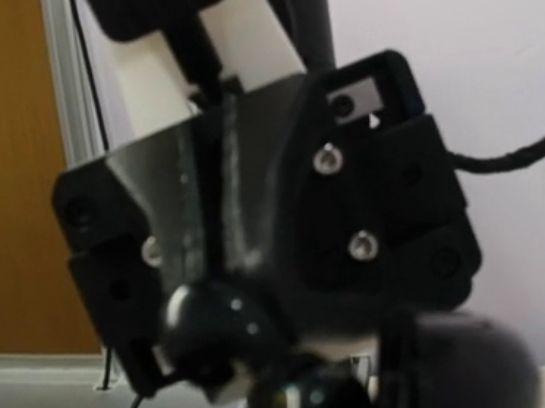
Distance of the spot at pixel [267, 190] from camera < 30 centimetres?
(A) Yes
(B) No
A

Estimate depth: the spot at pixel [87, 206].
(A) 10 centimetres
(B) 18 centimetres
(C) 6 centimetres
B

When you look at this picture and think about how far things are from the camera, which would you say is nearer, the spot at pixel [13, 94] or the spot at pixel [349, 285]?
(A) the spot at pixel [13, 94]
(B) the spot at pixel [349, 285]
B

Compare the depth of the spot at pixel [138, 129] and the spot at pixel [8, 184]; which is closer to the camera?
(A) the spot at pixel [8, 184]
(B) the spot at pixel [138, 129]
B

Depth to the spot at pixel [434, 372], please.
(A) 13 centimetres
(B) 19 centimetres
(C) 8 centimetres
A

